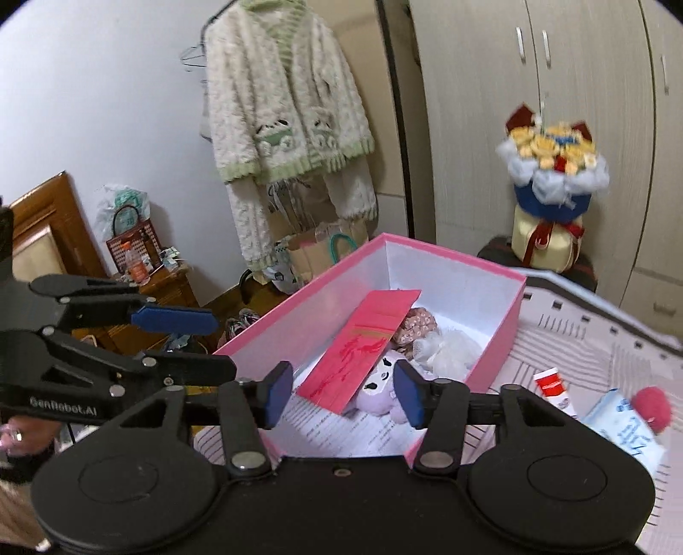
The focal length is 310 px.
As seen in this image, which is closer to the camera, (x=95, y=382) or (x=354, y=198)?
(x=95, y=382)

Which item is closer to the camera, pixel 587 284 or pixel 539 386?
pixel 539 386

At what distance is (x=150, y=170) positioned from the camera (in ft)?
3.829

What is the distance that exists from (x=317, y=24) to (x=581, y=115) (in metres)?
0.887

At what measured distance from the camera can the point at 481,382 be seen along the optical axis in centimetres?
27.5

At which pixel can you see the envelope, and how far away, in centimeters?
(363, 346), 36.3 centimeters

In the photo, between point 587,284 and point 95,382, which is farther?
point 587,284

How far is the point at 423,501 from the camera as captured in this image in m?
0.046

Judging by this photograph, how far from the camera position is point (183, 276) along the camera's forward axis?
1114mm

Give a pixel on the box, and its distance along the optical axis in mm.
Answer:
(499, 337), 274 mm

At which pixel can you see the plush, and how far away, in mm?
(377, 395), 318 mm

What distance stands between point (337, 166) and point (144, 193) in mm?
837

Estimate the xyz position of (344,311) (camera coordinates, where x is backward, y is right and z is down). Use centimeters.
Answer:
(-42.1, 0.3, 1.9)

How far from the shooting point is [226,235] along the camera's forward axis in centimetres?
157.0

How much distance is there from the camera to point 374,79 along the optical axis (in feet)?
3.176

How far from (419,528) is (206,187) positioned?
1.625 metres

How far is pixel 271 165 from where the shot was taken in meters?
0.919

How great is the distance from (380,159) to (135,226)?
1058mm

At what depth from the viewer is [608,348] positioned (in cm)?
32.6

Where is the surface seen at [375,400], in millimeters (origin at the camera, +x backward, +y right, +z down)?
(-317, 35, 107)
